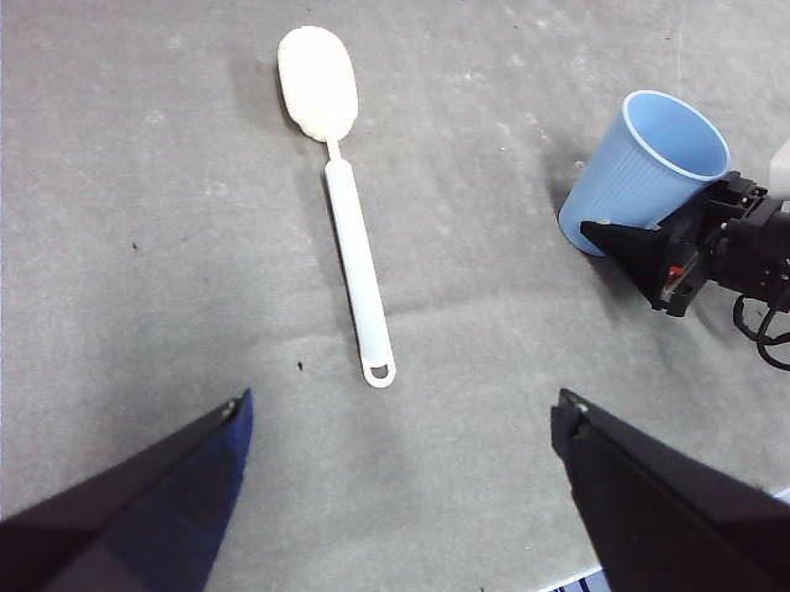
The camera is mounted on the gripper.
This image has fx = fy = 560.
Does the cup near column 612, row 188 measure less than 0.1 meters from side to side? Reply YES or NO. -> YES
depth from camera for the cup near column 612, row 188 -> 401 millimeters
